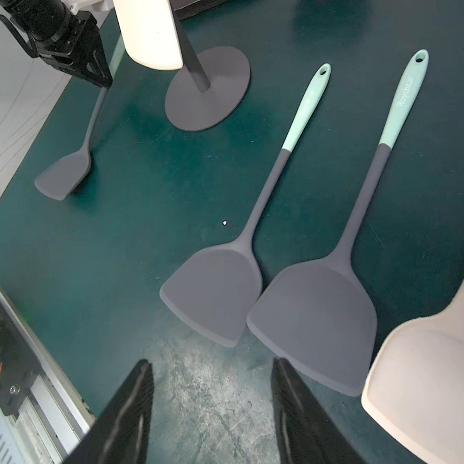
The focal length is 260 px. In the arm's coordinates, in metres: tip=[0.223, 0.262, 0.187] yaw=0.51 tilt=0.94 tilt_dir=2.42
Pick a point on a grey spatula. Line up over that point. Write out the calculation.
Grey spatula: at (311, 318)
Going straight down, the gripper lands at: (285, 357)
Error right in the image: about 0.029 m
Error up in the image: about 0.030 m
Image right, in the arm's axes = (cos(yaw), sin(yaw)) = (cos(0.51), sin(0.51)) = (0.873, 0.488)
Image up, in the arm's axes = (-sin(yaw), cos(yaw)) = (-0.488, 0.873)
Move = error right * image right + error up * image up = 0.029 * (0.873, 0.488) + 0.030 * (-0.488, 0.873) = (0.011, 0.040) m
Goal = tip + move = (0.223, 0.262) + (0.011, 0.040) = (0.234, 0.302) m
Distance to move = sqrt(0.011^2 + 0.040^2) = 0.041 m
Already lined up (within 0.02 m)? 0.041 >= 0.02, so no
